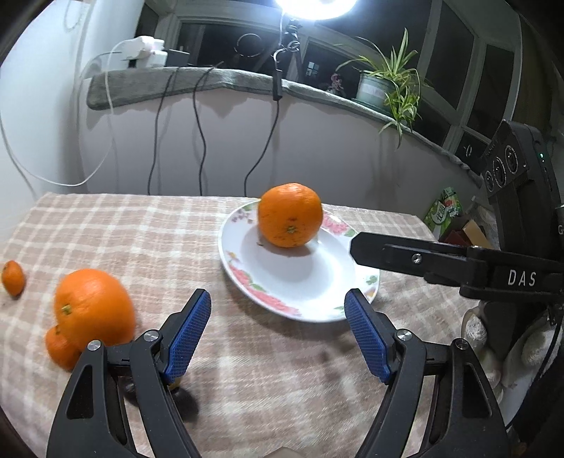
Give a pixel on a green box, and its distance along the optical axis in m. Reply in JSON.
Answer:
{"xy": [442, 211], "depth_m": 0.683}

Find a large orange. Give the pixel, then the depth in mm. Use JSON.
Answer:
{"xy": [290, 215], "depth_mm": 217}

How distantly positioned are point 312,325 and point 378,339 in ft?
0.422

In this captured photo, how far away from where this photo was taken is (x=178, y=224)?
0.252 m

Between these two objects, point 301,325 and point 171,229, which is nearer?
point 301,325

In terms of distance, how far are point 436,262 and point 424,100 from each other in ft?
5.845

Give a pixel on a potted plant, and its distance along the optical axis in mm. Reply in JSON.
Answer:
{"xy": [388, 85], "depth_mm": 433}

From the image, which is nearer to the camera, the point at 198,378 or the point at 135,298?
the point at 198,378

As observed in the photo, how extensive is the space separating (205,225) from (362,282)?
200 millimetres

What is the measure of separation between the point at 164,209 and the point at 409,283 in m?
0.361

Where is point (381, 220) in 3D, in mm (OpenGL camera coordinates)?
(204, 28, -396)

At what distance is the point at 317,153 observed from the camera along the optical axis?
0.500 meters

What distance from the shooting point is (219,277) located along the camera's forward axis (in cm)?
21.2

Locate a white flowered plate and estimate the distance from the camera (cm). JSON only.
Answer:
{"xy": [293, 271], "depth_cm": 23.4}

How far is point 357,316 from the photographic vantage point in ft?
0.312

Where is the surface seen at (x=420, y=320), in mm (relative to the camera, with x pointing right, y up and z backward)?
(182, -110, -217)

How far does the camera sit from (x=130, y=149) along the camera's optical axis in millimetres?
373

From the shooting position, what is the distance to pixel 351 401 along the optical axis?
0.135 m

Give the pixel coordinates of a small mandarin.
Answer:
[13, 277]

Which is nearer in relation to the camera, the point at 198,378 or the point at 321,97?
the point at 198,378

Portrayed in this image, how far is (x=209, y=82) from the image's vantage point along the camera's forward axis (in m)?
0.327

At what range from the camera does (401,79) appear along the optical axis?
0.399 meters
